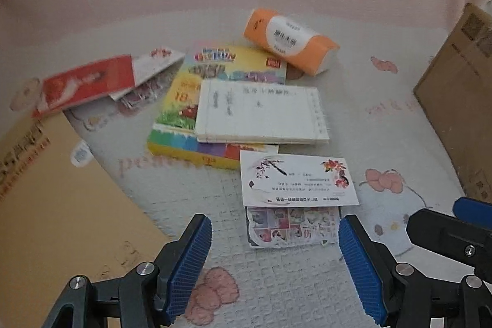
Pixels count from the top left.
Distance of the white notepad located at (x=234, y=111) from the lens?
0.249 metres
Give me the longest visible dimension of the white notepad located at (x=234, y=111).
0.134 metres
